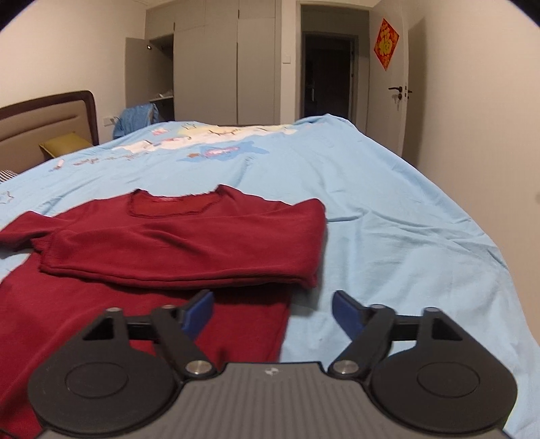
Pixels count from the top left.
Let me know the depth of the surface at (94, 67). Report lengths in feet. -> about 5.5 feet
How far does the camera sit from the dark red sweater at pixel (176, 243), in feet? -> about 0.9 feet
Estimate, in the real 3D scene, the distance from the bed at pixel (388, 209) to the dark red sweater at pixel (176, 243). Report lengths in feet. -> about 1.0 feet
